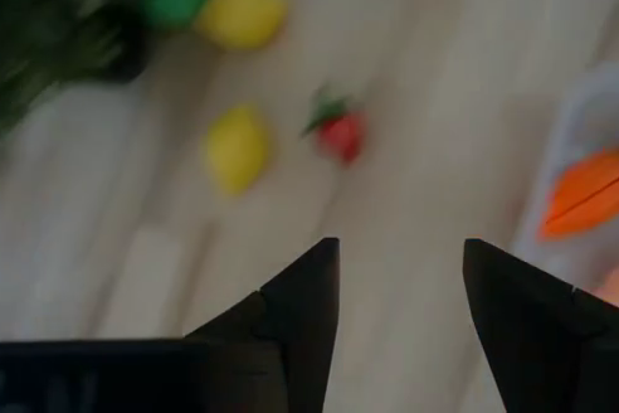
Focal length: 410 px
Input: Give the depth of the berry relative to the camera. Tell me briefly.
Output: Close to 273 millimeters.
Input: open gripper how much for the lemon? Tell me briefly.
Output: That'd be about 48 millimeters.
